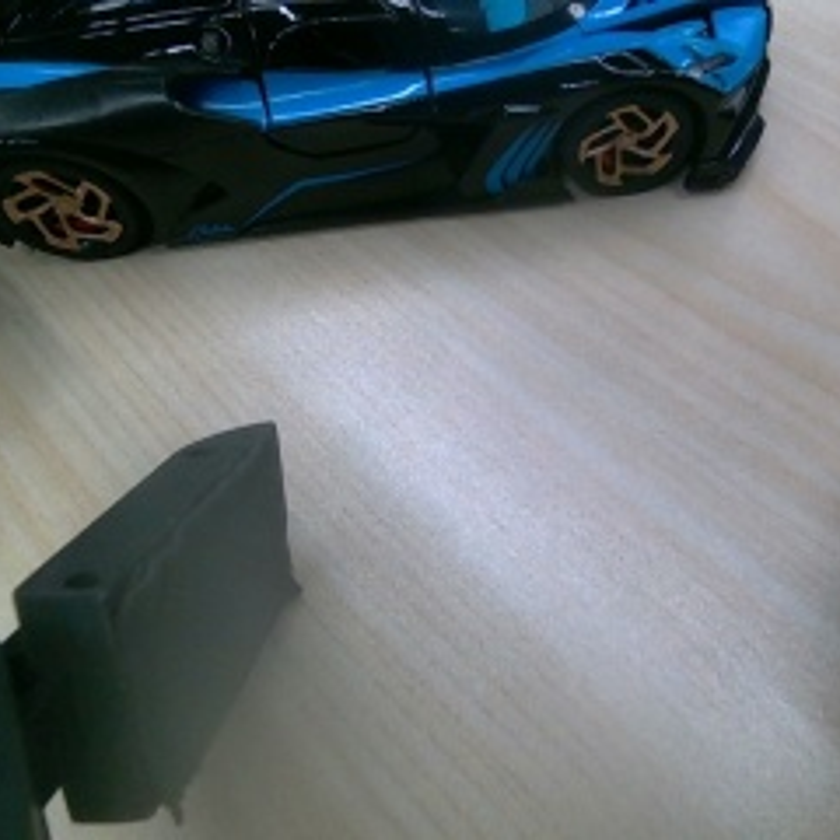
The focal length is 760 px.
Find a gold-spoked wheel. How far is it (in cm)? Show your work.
Location: (628, 138)
Opposite edges: (566, 153), (691, 135)
Size in pixels = √((691 - 566)² + (153 - 135)²) = 126 px
True size ≈ 2.1 cm
Distance = focal length × true size / size in pixels = 760 × 2.1 / 126 = 12.7 cm
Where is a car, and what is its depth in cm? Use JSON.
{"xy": [124, 124], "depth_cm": 10.8}
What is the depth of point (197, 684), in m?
0.068
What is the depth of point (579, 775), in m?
0.089
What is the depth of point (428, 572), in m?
0.102
